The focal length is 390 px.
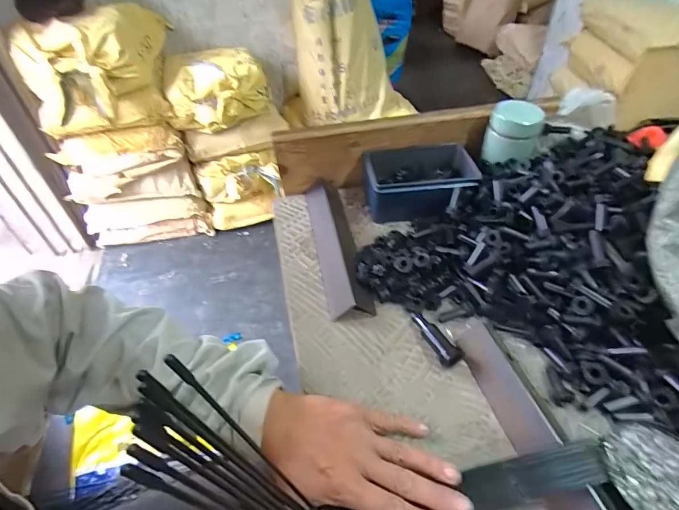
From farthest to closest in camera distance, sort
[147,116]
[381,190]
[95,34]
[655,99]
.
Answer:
[147,116] > [95,34] > [655,99] > [381,190]

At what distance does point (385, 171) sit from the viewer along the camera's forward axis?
1.965 ft

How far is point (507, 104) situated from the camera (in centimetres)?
54.6

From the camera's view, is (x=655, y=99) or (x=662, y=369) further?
(x=655, y=99)

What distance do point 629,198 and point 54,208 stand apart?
1.912m

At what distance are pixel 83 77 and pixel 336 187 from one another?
52.22 inches

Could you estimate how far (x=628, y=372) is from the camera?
13.76 inches

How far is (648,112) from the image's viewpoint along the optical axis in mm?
633

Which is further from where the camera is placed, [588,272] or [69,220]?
[69,220]

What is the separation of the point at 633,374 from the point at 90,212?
195.3 cm

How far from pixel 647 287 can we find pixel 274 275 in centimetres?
131.1

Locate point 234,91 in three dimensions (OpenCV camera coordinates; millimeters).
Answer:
(-436, -679, 1614)

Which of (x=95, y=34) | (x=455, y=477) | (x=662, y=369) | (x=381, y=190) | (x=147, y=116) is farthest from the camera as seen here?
(x=147, y=116)

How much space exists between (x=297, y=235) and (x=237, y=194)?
1.329 m

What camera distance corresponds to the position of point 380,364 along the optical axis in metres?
0.386

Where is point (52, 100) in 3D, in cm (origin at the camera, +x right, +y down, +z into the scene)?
(-105.2, -56.6, 142.5)

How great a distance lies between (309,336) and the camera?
40.8cm

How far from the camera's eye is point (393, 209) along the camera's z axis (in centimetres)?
53.1

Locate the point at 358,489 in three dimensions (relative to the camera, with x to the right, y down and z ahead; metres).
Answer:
(0.014, 0.170, 0.282)

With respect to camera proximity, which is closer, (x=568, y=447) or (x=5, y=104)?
(x=568, y=447)

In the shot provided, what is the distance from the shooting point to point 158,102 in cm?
158.1

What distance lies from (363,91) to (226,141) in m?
0.644

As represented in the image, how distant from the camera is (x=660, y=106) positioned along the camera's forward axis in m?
0.624
